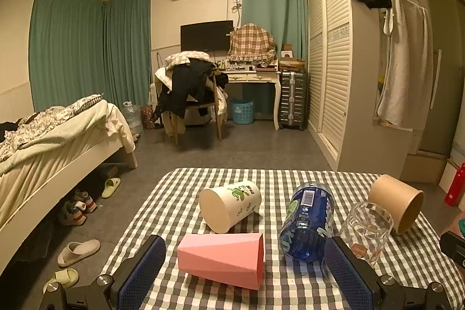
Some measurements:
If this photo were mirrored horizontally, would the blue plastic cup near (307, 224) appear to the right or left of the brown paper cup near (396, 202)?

right

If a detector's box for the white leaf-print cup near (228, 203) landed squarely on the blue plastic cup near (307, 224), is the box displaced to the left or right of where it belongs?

right

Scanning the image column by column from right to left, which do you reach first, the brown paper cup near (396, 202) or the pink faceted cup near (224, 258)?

the brown paper cup

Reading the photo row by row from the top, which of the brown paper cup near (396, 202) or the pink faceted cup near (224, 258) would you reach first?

the brown paper cup

